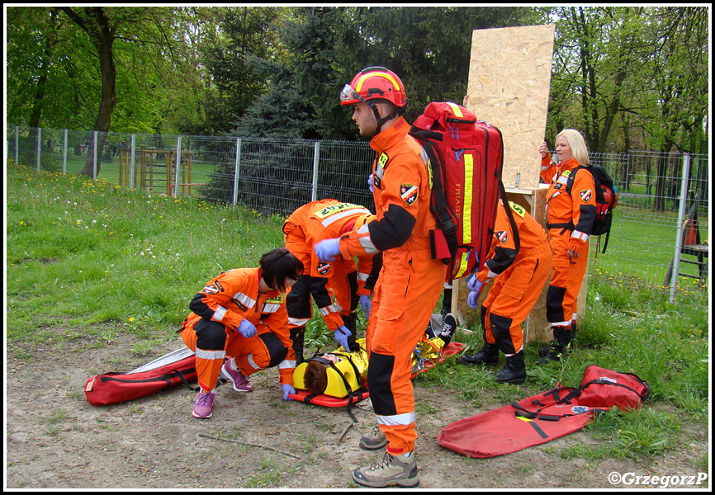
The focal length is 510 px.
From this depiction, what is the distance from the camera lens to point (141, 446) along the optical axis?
3.49 m

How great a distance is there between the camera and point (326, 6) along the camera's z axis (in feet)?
33.0

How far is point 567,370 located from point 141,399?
3.73 meters

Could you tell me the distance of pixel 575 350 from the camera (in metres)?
5.12

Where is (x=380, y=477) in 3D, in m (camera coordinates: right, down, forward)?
(0.13, 1.36, 3.04)

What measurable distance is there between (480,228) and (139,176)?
15.2m

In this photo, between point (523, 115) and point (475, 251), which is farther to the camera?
point (523, 115)

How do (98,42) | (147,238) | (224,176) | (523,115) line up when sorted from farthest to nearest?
(98,42)
(224,176)
(147,238)
(523,115)

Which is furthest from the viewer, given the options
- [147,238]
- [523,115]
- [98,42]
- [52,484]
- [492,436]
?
[98,42]

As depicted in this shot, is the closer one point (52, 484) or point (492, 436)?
point (52, 484)

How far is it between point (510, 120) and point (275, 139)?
6163 millimetres

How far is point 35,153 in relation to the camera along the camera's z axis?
19.8m

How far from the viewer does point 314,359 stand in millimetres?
4414

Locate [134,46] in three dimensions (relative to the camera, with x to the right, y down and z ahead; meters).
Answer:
(-9.77, -8.79, 22.45)

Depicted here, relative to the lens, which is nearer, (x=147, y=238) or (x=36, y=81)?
(x=147, y=238)

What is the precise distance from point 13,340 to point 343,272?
11.4ft

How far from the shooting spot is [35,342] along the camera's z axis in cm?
525

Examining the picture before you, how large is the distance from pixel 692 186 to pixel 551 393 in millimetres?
4935

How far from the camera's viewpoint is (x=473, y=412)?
4.16 meters

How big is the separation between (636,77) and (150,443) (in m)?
23.7

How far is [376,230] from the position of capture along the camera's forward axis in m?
2.80

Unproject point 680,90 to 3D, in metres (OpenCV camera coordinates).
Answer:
(12.86, -6.26, 20.42)

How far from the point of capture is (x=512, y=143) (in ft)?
18.0
